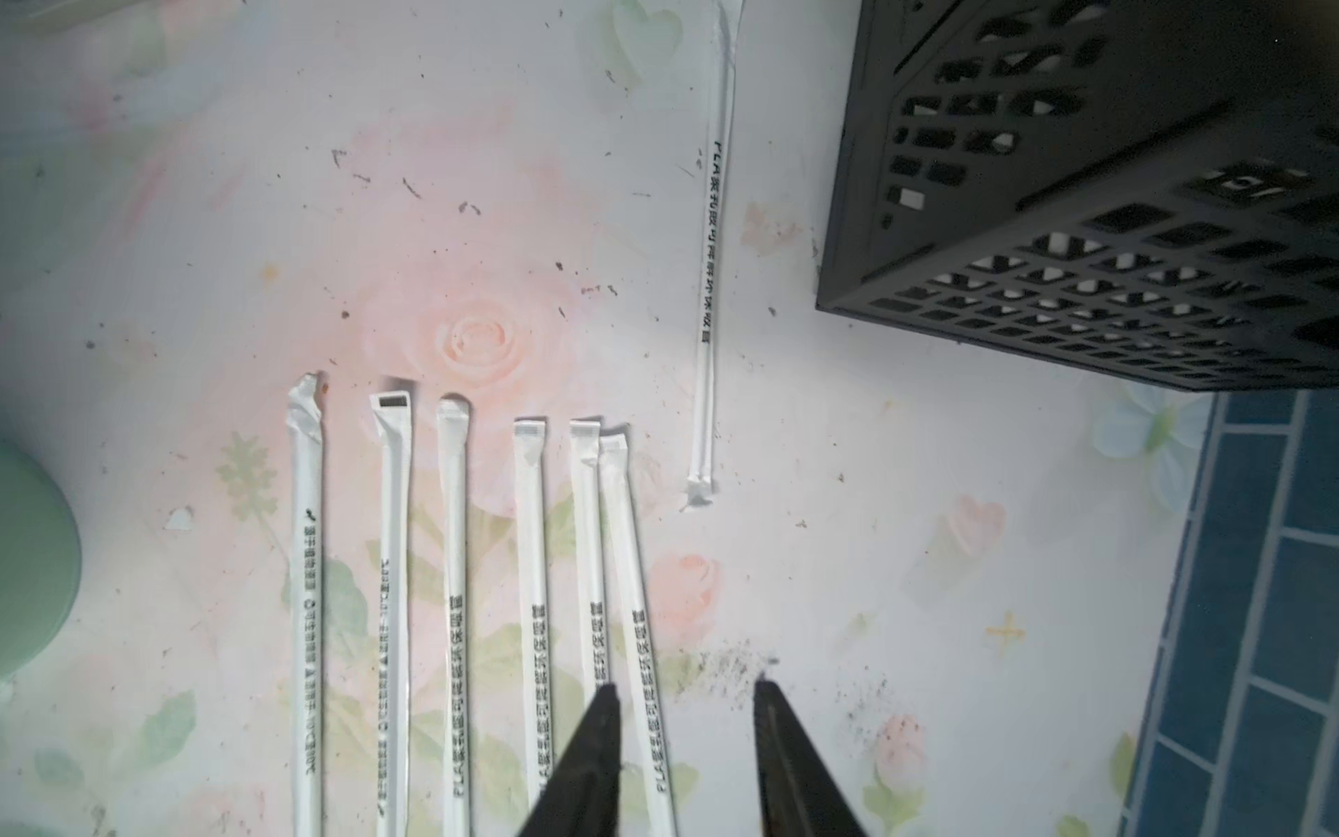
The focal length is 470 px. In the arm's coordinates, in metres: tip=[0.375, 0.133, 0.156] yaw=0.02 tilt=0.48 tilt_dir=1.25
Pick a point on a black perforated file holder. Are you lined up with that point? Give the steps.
Black perforated file holder: at (1085, 196)
Spot straight below the gripper: (631, 538)
Error right in the picture ≈ 0.105 m
Error up in the picture ≈ 0.107 m
Picture right, in the arm's axes = (cos(yaw), sin(yaw)) = (cos(0.02), sin(0.02)) = (1.000, 0.020)
Picture up, in the arm's axes = (-sin(yaw), cos(yaw)) = (-0.020, 1.000)
Move = error right * picture right + error up * picture up = 0.105 * (1.000, 0.020) + 0.107 * (-0.020, 1.000) = (0.103, 0.109) m
New position = tip + move = (0.375, 0.133) + (0.103, 0.109) = (0.478, 0.242) m
Length of the move = sqrt(0.103^2 + 0.109^2) = 0.150 m
Lined up (within 0.02 m)? 0.150 >= 0.02, so no
